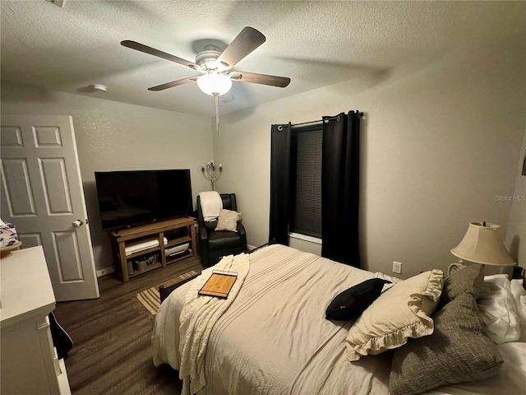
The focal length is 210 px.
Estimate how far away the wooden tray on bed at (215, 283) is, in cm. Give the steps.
Edge pixels: (198, 294), (237, 275)
Actual span ~ 32.2 cm
Apparent span = sqrt((237 - 198)**2 + (294 - 275)**2) = 43 px
Distance = focal length * actual span / apparent span = 210 * 32.2 / 43 = 157.3 cm
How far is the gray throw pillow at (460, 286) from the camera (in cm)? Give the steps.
Edge pixels: (438, 307), (483, 266)
Actual span ~ 31.9 cm
Apparent span = sqrt((483 - 438)**2 + (307 - 266)**2) = 61 px
Distance = focal length * actual span / apparent span = 210 * 31.9 / 61 = 109.8 cm
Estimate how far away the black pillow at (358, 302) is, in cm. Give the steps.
Edge pixels: (325, 318), (392, 282)
Actual span ~ 44.7 cm
Apparent span = sqrt((392 - 325)**2 + (318 - 282)**2) = 76 px
Distance = focal length * actual span / apparent span = 210 * 44.7 / 76 = 123.5 cm
